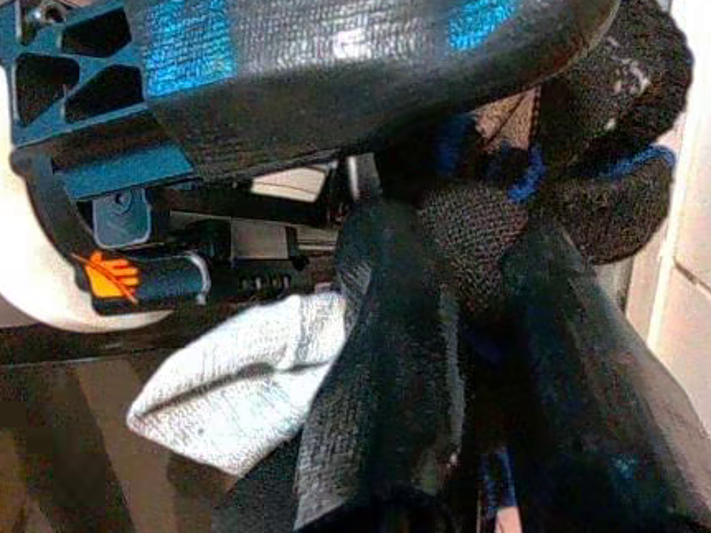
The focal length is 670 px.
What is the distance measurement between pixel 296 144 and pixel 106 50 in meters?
0.038

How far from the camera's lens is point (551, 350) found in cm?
6.6

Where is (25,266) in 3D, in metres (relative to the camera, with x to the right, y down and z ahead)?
(-0.059, 0.000, 0.127)

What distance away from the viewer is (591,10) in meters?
0.065

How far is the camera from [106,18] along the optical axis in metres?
0.094

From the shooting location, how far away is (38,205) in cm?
12.1

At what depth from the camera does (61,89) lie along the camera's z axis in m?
0.109

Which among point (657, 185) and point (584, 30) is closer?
point (584, 30)

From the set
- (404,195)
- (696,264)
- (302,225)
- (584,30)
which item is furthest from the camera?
(696,264)

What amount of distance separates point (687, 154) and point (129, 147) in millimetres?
321

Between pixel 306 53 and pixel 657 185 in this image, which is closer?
pixel 306 53

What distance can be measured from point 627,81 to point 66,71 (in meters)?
0.086

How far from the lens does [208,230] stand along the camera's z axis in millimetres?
121

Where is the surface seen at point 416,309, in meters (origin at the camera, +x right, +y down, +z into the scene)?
(0.006, 0.004, 0.070)

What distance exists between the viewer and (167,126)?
0.281 feet

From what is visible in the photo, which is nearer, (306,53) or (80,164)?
(306,53)

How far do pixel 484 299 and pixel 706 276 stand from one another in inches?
11.72

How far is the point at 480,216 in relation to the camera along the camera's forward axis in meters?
0.091

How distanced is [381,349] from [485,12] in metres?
0.036

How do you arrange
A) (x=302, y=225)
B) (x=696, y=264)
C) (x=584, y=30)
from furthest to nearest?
(x=696, y=264)
(x=302, y=225)
(x=584, y=30)

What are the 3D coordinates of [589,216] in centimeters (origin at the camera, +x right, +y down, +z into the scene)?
(3.8, -0.8, 10.5)

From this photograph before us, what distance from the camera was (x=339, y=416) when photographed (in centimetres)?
6.3

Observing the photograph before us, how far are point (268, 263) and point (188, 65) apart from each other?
0.062 meters
